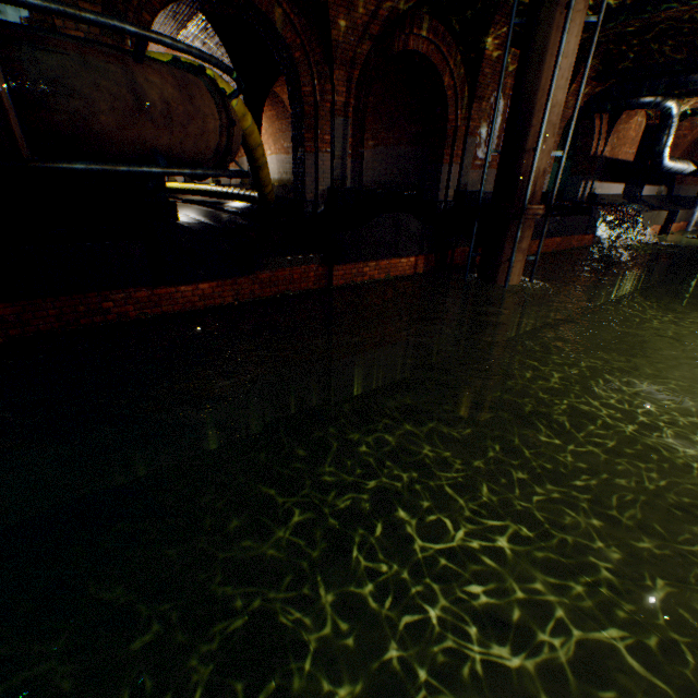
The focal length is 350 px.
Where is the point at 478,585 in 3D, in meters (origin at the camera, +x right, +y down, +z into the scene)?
(2.25, 4.10, 6.07)

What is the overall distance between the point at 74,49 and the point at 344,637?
7.58 metres

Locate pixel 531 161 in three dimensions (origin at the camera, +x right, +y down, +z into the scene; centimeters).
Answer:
(357, -365, 681)

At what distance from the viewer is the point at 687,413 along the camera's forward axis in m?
11.0

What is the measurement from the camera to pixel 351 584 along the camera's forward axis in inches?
235

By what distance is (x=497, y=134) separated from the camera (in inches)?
474

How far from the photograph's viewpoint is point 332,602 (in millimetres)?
5711

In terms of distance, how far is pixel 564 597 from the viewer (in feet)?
19.1

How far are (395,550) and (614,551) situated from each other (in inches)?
166

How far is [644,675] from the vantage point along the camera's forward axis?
4.92 meters

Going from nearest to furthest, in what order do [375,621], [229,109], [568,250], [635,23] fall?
[229,109]
[375,621]
[635,23]
[568,250]

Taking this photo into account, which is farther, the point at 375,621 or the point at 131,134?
the point at 375,621

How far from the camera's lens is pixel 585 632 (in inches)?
213

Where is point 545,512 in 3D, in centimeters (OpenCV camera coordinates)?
(419, 347, 742)

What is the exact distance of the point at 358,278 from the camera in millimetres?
7891

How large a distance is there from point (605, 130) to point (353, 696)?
21.7 meters

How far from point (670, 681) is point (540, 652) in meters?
1.62

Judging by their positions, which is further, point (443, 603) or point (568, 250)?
point (568, 250)

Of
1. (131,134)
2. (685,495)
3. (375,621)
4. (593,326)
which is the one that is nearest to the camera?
(131,134)

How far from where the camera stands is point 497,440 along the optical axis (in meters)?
9.27

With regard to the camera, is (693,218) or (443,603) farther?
(693,218)

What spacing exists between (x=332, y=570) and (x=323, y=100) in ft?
32.2

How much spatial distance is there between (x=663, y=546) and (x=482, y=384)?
454 centimetres
